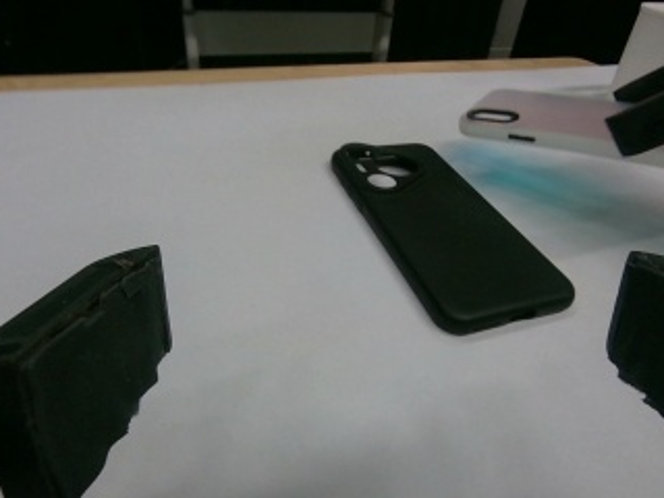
distance the black case located at (x=451, y=243) to the spot at (x=318, y=328)	3.4 inches
the spot at (x=318, y=328) z-depth	7.7 inches
distance camera to the black case located at (x=451, y=243)	9.2 inches
